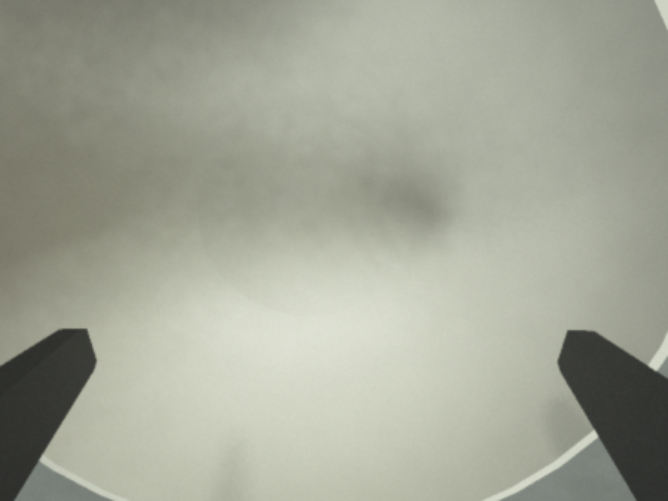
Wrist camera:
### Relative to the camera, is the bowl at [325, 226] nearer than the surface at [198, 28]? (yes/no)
No.

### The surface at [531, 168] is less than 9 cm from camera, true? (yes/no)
No.

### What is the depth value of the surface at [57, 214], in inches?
4.6 in.

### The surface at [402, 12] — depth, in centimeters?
9.6 cm.

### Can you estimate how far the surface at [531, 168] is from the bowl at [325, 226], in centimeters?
6.5 cm.

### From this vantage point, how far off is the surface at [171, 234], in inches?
5.5 in.

